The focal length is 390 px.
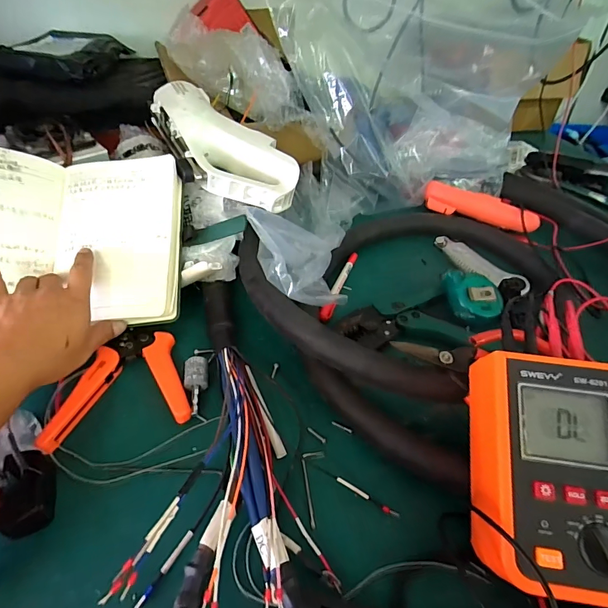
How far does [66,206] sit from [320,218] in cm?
33.8

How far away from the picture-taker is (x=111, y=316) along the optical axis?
0.413 m

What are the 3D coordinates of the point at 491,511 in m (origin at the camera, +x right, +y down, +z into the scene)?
(0.131, 0.146, 0.274)

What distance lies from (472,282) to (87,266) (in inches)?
17.25

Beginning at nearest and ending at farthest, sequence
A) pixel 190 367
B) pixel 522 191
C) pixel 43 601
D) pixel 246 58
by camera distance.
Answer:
pixel 43 601
pixel 190 367
pixel 246 58
pixel 522 191

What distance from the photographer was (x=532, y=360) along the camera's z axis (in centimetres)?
30.4

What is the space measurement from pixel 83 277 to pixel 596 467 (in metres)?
0.461

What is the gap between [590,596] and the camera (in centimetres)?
24.4

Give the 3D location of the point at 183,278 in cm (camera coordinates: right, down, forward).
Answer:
(-14.0, -3.0, 45.4)

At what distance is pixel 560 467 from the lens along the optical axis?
271 mm

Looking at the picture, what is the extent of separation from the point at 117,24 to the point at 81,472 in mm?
785

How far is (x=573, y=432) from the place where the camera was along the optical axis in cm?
28.2

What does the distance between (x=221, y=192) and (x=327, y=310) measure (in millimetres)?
198

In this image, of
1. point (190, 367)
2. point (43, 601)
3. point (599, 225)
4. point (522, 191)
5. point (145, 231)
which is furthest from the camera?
point (522, 191)

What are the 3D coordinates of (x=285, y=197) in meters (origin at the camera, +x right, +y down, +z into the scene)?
(-0.023, -0.135, 0.496)

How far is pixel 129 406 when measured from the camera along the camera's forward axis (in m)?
0.388

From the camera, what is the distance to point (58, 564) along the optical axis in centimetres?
29.9

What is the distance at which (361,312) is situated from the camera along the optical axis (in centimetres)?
47.7

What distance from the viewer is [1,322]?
0.326 meters

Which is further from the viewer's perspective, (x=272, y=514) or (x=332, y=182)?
(x=332, y=182)

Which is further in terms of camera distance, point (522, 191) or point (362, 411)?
point (522, 191)

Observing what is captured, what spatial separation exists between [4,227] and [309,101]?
0.397m

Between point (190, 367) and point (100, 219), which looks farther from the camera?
point (100, 219)
